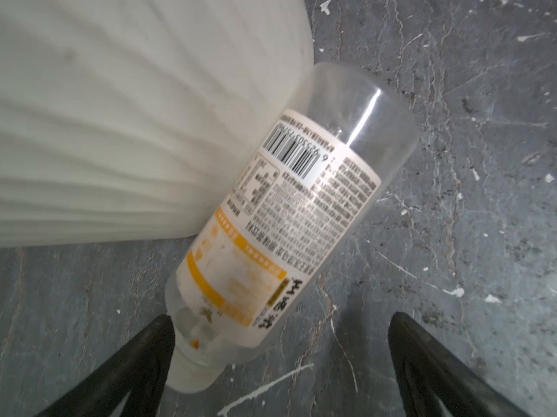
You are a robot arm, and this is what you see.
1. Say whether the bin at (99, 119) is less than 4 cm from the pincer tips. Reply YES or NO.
NO
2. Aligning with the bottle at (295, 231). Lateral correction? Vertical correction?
0.6 cm to the right / 3.9 cm up
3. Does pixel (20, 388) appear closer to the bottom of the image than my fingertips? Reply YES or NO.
YES
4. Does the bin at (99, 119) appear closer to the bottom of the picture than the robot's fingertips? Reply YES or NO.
NO
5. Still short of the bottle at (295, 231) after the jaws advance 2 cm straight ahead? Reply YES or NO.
NO
